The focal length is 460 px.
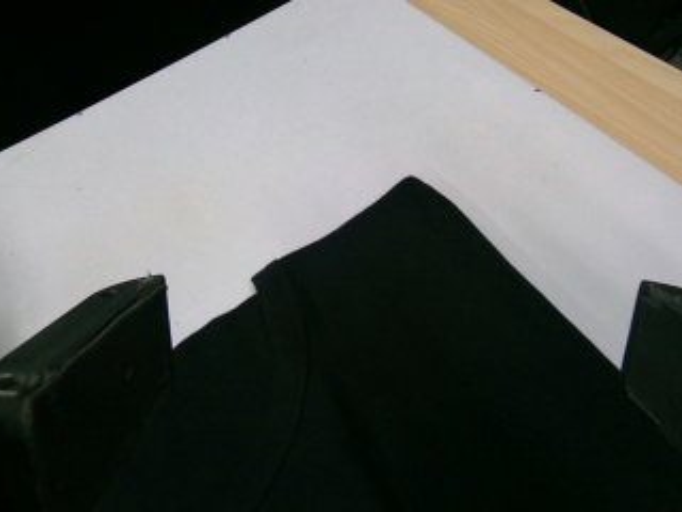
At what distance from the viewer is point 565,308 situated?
0.687 feet

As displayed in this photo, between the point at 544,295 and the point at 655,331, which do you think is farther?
the point at 544,295

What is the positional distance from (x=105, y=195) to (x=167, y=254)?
0.072 meters

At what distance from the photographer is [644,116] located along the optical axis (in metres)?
0.286

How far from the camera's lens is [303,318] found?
0.735 ft

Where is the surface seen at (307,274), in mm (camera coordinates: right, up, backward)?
(-17, -9, -239)

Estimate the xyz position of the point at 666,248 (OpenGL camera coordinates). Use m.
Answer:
(0.155, 0.004, -0.216)

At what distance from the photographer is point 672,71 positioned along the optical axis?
301mm

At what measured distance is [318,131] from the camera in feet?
0.962

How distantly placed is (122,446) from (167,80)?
0.331 m

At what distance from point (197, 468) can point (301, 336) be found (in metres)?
0.071

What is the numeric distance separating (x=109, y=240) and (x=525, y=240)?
23.3 cm

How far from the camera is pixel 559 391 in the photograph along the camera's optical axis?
18.7cm

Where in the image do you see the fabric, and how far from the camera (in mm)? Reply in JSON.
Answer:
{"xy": [399, 374], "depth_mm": 203}

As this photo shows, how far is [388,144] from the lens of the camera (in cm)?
27.8

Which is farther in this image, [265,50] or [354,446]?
[265,50]

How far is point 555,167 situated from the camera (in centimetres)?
25.0
